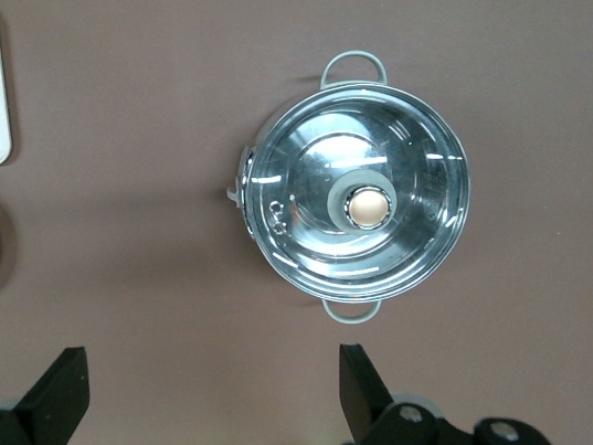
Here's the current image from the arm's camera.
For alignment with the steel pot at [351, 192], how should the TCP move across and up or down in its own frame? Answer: The gripper should go 12.0 centimetres right and 3.4 centimetres up.
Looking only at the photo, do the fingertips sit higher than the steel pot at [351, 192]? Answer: No.
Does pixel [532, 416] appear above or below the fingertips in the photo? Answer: In the photo, pixel [532, 416] is below the fingertips.
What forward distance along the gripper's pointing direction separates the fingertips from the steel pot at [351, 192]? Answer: 25.9 centimetres in the pointing direction.
